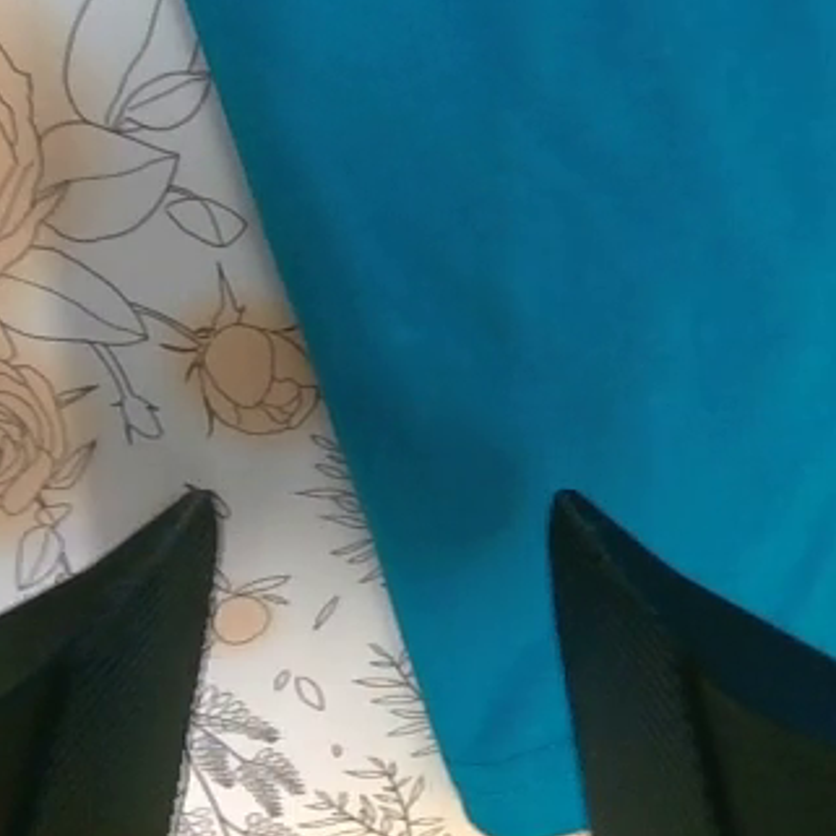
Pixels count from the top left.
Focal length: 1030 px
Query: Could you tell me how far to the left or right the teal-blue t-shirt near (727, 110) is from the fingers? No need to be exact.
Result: 2in to the right
